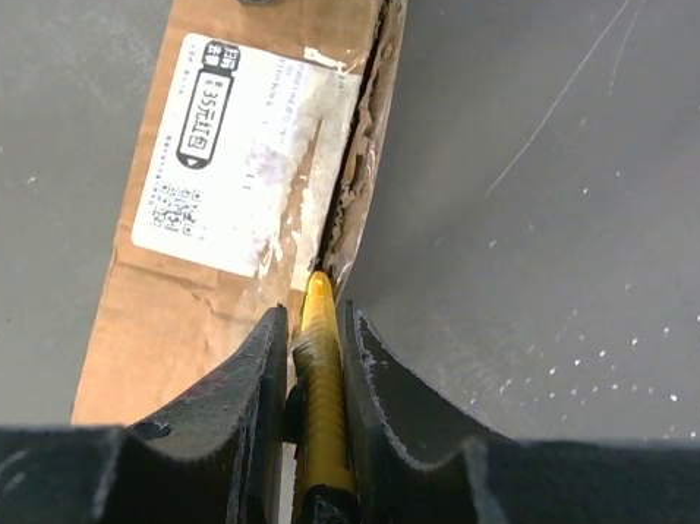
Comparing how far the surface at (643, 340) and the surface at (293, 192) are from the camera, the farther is the surface at (643, 340).
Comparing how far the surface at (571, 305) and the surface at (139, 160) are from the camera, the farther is the surface at (571, 305).
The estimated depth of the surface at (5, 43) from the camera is ten inches.
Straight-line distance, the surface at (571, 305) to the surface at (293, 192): six inches.
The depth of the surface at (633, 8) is ten inches.
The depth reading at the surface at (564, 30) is ten inches.
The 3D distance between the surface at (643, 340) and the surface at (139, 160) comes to nine inches.
